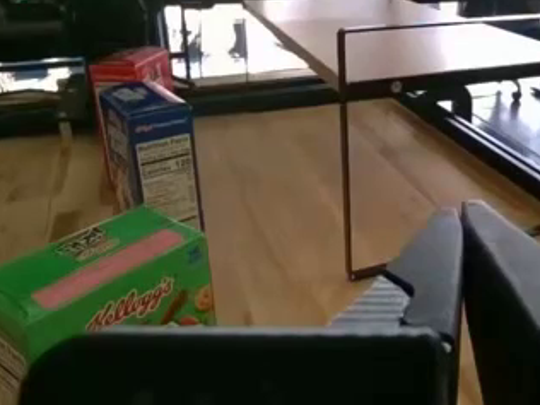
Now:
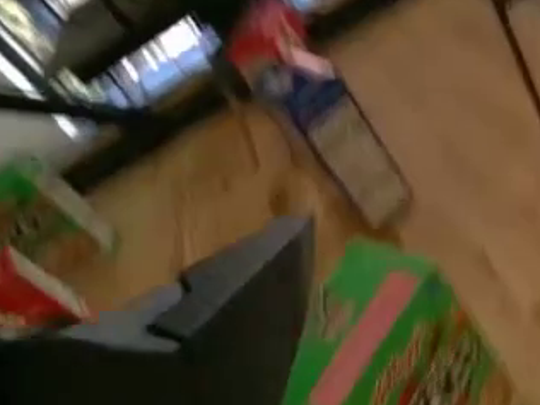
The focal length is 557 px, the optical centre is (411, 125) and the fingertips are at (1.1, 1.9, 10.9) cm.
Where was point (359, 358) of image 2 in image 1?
[99, 277]
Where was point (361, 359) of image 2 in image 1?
[100, 278]
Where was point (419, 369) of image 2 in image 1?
[148, 322]
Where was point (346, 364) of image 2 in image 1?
[84, 278]
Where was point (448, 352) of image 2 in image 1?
[185, 320]
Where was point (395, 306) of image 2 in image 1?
[153, 252]
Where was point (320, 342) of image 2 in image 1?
[69, 258]
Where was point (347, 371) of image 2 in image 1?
[83, 283]
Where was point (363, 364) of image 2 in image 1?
[100, 282]
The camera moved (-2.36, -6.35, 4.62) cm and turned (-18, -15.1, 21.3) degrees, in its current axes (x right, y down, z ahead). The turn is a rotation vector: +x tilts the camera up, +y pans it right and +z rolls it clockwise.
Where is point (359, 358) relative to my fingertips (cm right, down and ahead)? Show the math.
Match in image 1: (99, 277)
Lens distortion: small
Without the rotation = (99, 277) rotated by (18, 15.1, -21.3) degrees = (314, 159)
Parallax in y = 159 - 358 = -199 px
Pixels from centre = 159 - 125 = 34 px
Depth = (focal length · move down - pixels from centre · move ahead) / parallax = (557 · (-6.35) - 34 · 4.62) / (-199) = (-3536.95 - 157.08) / (-199) = -3694.03 / (-199) = 18.6 cm
Right of the camera = (x - centre x) · depth / focal length = (359 - 411) · 18.6 / 557 = -1.7 cm
Down from the camera = (y - centre y) · depth / focal length = (358 - 125) · 18.6 / 557 = 7.8 cm
Offset = (right, down, depth) - fingertips = (-1.7, 7.8, 18.6) - (1.1, 1.9, 10.9) = (-2.8, 5.9, 7.7) cm
Between the fingers? no
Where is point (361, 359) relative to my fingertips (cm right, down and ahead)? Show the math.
Match in image 1: (100, 278)
Lens distortion: small
Without the rotation = (100, 278) rotated by (18, 15.1, -21.3) degrees = (315, 159)
Parallax in y = 159 - 359 = -200 px
Pixels from centre = 159 - 125 = 34 px
Depth = (focal length · move down - pixels from centre · move ahead) / parallax = (557 · (-6.35) - 34 · 4.62) / (-200) = (-3536.95 - 157.08) / (-200) = -3694.03 / (-200) = 18.5 cm
Right of the camera = (x - centre x) · depth / focal length = (361 - 411) · 18.5 / 557 = -1.7 cm
Down from the camera = (y - centre y) · depth / focal length = (359 - 125) · 18.5 / 557 = 7.8 cm
Offset = (right, down, depth) - fingertips = (-1.7, 7.8, 18.5) - (1.1, 1.9, 10.9) = (-2.8, 5.9, 7.6) cm
Between the fingers? no
